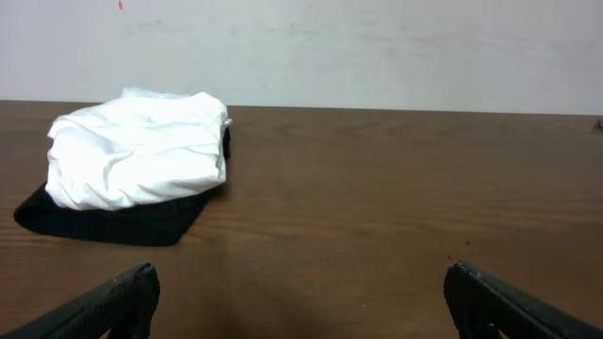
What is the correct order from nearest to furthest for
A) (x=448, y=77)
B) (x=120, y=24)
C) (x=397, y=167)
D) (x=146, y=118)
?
(x=146, y=118), (x=397, y=167), (x=120, y=24), (x=448, y=77)

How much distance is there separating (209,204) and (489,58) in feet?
1.991

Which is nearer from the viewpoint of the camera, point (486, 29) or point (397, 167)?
point (397, 167)

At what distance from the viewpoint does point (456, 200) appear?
1.329 feet

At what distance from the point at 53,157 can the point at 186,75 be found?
320 millimetres

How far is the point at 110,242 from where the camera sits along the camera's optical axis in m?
0.301

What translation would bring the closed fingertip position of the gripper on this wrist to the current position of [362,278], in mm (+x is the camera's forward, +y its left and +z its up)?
(196, -57, -70)

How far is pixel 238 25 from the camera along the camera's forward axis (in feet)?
1.726

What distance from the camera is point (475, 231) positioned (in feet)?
1.174

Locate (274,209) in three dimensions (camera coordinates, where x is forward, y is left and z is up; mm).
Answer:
(362, 34, -47)

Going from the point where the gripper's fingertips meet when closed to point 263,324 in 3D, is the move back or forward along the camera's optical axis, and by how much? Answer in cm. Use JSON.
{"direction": "forward", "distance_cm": 15.2}

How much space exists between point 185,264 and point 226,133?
222 millimetres

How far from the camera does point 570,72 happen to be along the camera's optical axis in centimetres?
64.8

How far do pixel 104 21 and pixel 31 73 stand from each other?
6.74 inches

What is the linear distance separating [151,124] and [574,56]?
2.652 feet

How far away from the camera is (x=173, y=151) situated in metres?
0.318

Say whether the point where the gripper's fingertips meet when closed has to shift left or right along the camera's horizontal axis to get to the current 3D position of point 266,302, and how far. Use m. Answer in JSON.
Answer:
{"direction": "left", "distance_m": 0.031}

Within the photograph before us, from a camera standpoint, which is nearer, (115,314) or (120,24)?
(115,314)

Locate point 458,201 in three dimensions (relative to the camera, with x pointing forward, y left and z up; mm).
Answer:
(404, -205, -41)

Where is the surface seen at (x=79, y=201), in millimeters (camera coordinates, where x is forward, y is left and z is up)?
(286, 211, -29)

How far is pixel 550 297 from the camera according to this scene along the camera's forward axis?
0.290m

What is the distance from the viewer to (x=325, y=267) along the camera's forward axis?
299mm

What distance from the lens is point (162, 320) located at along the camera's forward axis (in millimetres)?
243

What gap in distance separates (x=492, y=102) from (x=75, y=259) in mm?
774

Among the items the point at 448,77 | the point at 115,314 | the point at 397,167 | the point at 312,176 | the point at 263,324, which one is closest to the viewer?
the point at 115,314

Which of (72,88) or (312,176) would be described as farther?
(72,88)

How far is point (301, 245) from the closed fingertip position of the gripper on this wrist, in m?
0.230
